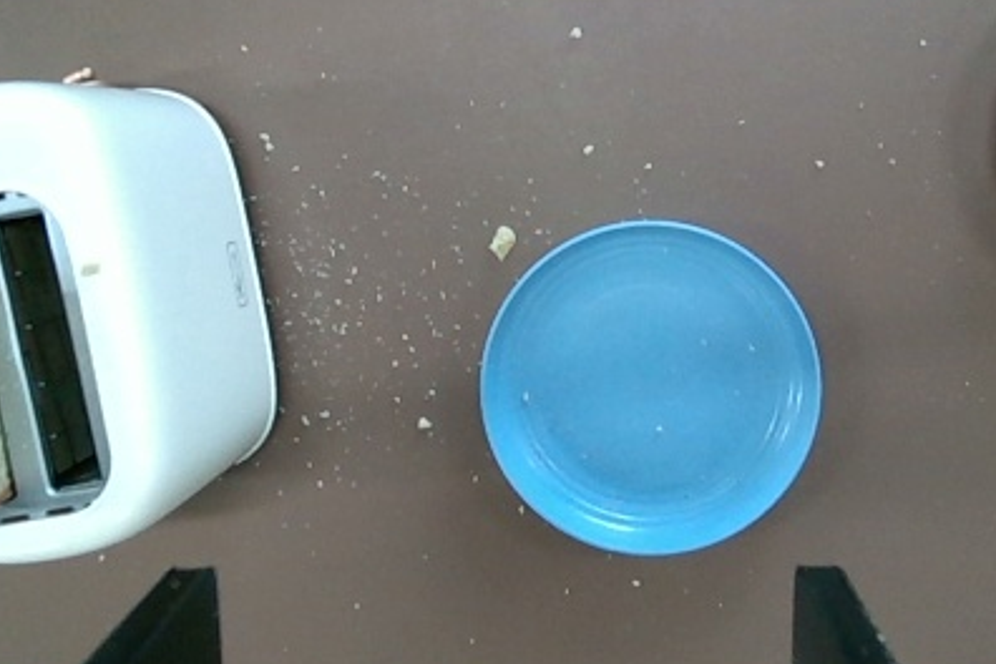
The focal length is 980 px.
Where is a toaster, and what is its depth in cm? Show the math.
Pixel: (91, 207)
Edges: (13, 84), (112, 543)
Size in pixels = √((112 − 13)² + (543 − 84)²) = 470 px
Physical size ≈ 21.3 cm
Depth = focal length × physical size / size in pixels = 980 × 21.3 / 470 = 44.4 cm
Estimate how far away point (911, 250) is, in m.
0.578
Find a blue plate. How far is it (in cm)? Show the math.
Pixel: (650, 378)
Edges: (499, 312), (801, 462)
Size in pixels = √((801 − 499)² + (462 − 312)²) = 337 px
Physical size ≈ 19.6 cm
Depth = focal length × physical size / size in pixels = 980 × 19.6 / 337 = 57.0 cm
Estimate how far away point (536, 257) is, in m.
0.588
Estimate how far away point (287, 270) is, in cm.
59.5
